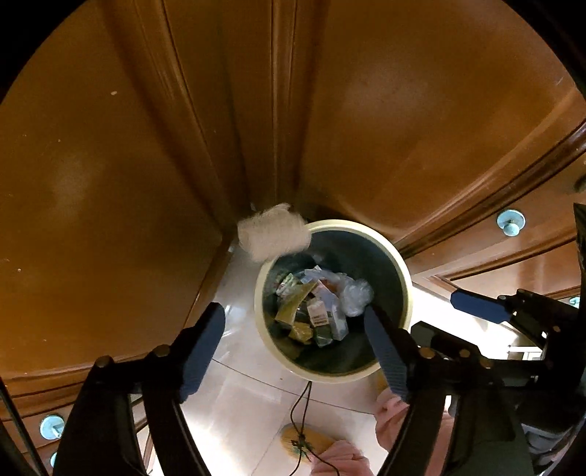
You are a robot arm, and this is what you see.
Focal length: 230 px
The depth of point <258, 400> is 41.2 cm.
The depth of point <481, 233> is 18.7 cm.
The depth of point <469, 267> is 30.1 cm.
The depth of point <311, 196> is 32.5 cm.
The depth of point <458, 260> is 26.0 cm.
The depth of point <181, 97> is 14.3 cm.
